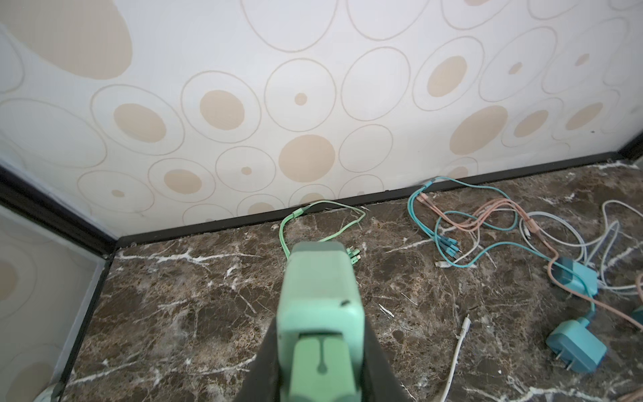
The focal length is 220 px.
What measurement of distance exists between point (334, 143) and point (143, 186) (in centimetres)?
33.9

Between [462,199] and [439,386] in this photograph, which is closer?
[439,386]

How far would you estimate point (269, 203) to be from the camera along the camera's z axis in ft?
1.576

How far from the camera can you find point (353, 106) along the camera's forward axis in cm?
35.1

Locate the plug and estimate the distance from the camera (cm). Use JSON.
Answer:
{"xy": [320, 289], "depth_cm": 6.7}

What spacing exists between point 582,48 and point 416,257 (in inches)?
15.16

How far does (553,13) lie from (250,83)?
1.342 ft

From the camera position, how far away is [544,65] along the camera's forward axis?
350mm

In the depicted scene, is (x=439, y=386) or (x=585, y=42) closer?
(x=439, y=386)

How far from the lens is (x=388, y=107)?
364mm

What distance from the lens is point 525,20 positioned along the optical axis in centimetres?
29.6

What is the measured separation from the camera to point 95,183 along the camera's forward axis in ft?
1.208

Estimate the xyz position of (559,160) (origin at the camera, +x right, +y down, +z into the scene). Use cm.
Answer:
(57.2, -9.1, 53.1)

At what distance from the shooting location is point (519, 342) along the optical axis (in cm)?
32.1

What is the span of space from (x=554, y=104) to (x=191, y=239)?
2.376ft

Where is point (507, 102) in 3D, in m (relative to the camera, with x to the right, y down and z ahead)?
(0.332, -0.163, 0.393)

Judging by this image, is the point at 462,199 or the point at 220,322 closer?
the point at 220,322

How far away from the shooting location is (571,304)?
345 millimetres
